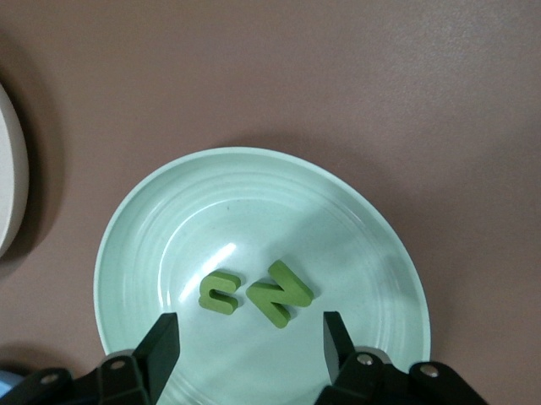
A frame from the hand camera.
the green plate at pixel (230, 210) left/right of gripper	Left.
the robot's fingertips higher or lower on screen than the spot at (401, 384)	Higher.
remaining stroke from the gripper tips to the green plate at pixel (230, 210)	54 mm.
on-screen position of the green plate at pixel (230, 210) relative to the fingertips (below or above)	Above.
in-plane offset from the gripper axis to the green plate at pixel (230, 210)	Left by 16 mm and up by 49 mm.
